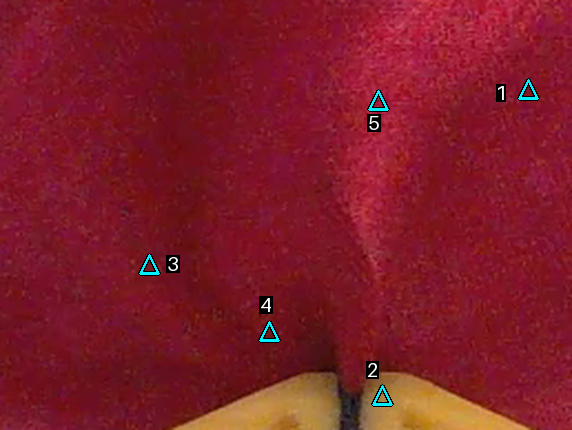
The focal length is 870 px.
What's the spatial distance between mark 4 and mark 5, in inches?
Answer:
1.1 in
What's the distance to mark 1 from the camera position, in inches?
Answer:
3.8 in
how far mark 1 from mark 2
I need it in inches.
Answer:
1.5 in
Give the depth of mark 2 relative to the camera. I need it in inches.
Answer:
3.4 in
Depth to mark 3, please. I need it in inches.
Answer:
4.0 in
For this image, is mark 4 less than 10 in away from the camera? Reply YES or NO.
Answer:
YES
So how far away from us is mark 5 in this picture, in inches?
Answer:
3.8 in
